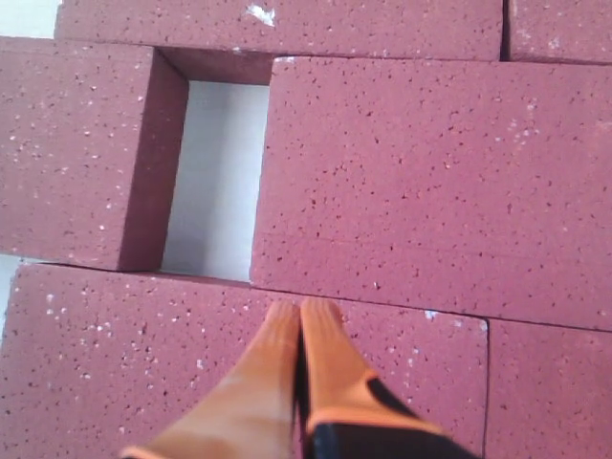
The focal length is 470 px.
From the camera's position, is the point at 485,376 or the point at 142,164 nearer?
the point at 485,376

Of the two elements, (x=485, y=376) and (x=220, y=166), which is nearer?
(x=485, y=376)

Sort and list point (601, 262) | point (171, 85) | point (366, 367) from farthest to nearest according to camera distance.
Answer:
point (171, 85)
point (601, 262)
point (366, 367)

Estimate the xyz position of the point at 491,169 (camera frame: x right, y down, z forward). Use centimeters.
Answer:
(8.6, -1.8, 21.8)

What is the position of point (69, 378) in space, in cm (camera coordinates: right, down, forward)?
(-11.6, 8.4, 23.6)

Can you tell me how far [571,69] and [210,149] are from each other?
0.19 metres

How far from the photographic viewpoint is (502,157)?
0.716ft

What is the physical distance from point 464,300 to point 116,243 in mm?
172

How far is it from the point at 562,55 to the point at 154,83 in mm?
203

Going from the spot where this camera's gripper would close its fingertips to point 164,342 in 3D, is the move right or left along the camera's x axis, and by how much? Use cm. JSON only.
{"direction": "left", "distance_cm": 6.7}

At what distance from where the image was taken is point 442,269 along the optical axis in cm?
21.6

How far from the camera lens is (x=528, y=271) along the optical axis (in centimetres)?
21.0

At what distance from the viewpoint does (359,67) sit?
0.765 feet

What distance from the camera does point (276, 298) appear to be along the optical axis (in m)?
0.22

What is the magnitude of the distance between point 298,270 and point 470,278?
0.08 metres

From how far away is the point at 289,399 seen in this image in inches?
2.92

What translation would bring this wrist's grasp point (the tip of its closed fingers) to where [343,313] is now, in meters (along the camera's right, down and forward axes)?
(0.019, 0.016, 0.098)

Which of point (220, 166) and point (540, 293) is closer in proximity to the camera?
point (540, 293)

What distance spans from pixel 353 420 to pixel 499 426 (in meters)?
0.17

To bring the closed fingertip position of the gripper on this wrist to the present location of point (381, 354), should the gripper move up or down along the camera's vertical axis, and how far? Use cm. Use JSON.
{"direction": "down", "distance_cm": 3.3}

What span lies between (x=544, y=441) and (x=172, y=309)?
176 mm

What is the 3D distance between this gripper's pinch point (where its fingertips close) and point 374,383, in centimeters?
4.3

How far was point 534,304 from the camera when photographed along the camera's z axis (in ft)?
0.68

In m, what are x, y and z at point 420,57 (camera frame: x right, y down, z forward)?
(0.057, -0.074, 0.231)

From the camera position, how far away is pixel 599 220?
209 mm

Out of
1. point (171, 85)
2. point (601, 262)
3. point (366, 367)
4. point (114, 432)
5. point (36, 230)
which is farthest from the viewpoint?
point (171, 85)

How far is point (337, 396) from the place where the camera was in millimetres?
75
